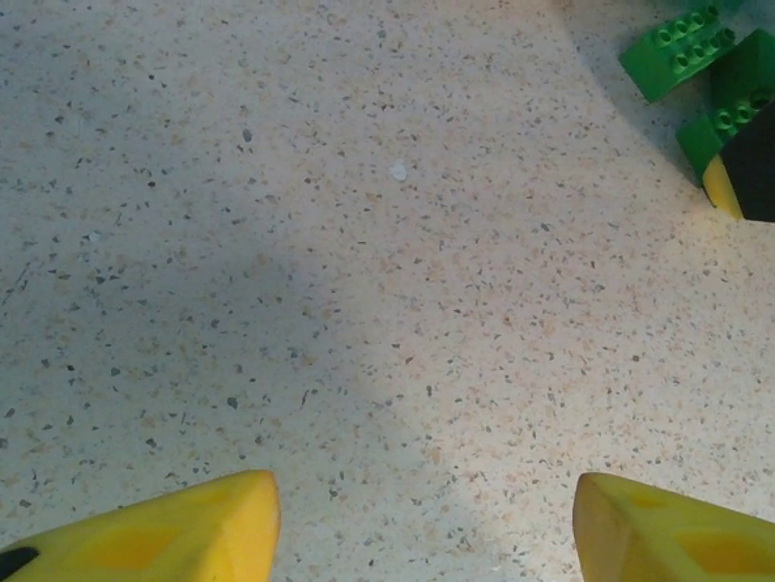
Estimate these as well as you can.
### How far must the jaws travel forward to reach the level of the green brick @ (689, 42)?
9.8 in

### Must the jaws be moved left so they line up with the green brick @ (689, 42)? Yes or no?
no

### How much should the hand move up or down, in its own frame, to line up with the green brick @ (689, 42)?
3.1 in up

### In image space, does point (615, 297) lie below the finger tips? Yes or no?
no

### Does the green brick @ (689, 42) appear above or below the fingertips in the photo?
above

